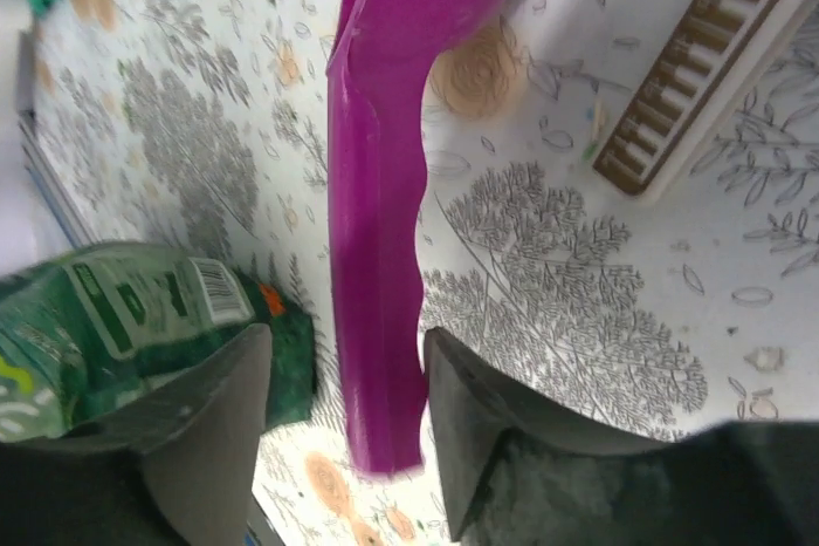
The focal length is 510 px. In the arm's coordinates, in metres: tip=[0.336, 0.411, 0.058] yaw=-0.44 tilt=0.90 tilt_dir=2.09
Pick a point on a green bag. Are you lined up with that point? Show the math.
Green bag: pixel (26, 357)
Going straight down, the gripper lands at: (449, 281)
Offset right in the picture ≈ -0.095 m
Offset up in the picture ≈ -0.023 m
Picture right, in the arm's axes = (cos(yaw), sin(yaw)) = (cos(-0.44), sin(-0.44)) = (0.905, -0.426)
Picture up, in the arm's axes = (-sin(yaw), cos(yaw)) = (0.426, 0.905)
Move = offset right × picture right + offset up × picture up = -0.095 × (0.905, -0.426) + (-0.023) × (0.426, 0.905) = (-0.096, 0.020) m
New position = tip + move = (0.336, 0.411) + (-0.096, 0.020) = (0.240, 0.431) m
Distance to move = √((-0.096)² + 0.020²) = 0.098 m
Lined up (within 0.02 m)? 0.098 ≥ 0.02, so no
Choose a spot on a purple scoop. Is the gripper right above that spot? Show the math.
Purple scoop: pixel (405, 21)
Going straight down, the gripper lands at: (449, 281)
Offset right in the picture ≈ 0.010 m (measured parallel to the ground, though from here the point appears left of the landing spot)
Offset up in the picture ≈ 0.083 m
Picture right, in the arm's axes = (cos(yaw), sin(yaw)) = (cos(-0.44), sin(-0.44)) = (0.905, -0.426)
Picture up, in the arm's axes = (-sin(yaw), cos(yaw)) = (0.426, 0.905)
Move = offset right × picture right + offset up × picture up = 0.010 × (0.905, -0.426) + 0.083 × (0.426, 0.905) = (0.044, 0.071) m
New position = tip + move = (0.336, 0.411) + (0.044, 0.071) = (0.380, 0.482) m
Distance to move = √(0.044² + 0.071²) = 0.084 m
Lined up (within 0.02 m)? 0.084 ≥ 0.02, so no
